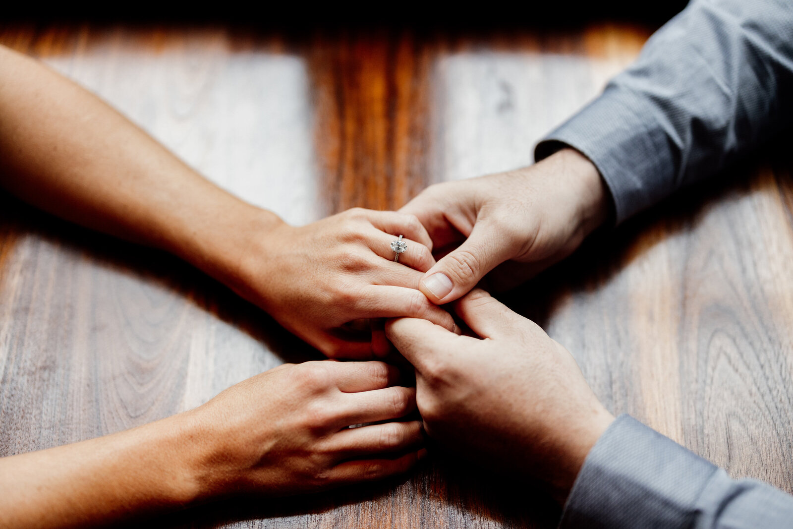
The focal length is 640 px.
* **distance the shirt cuff at x=620, y=149 to pixel x=677, y=345:** 17.1 cm
* **the shirt cuff at x=620, y=149 depth:** 55.2 cm
* **pixel x=388, y=237 distance from viewpoint:** 50.8 cm
* **depth reading for pixel x=725, y=334:** 52.2 cm
